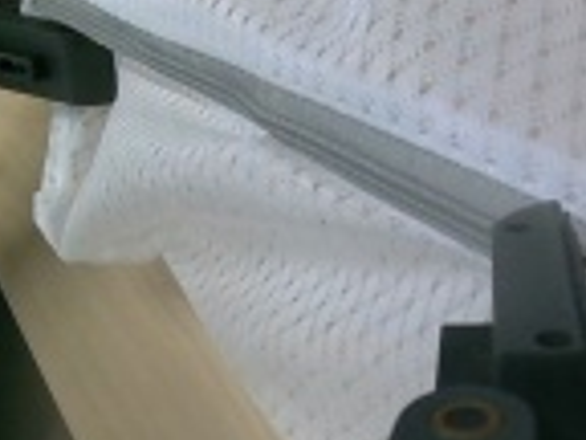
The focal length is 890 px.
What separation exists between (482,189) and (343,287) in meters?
0.059

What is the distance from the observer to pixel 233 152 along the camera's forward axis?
212mm

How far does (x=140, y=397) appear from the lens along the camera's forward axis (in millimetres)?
286

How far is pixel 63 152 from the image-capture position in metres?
0.273

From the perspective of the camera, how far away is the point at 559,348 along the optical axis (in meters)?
0.075

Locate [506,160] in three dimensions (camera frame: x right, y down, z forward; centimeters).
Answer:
(3.6, -1.0, 14.5)

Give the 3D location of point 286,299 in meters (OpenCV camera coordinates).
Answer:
(0.000, 0.019, 0.212)

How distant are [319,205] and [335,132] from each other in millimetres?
21

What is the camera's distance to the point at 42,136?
1.378 ft

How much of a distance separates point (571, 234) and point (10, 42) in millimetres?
211

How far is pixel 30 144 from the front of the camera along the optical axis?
1.405 feet

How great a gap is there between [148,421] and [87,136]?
3.35 inches

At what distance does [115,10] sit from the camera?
0.241m

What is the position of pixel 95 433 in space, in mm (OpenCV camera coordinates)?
(-60, 68, 302)

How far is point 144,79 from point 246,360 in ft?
0.280

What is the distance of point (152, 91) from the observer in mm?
255

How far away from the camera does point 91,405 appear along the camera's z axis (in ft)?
1.016

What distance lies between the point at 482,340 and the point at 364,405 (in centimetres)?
10.6
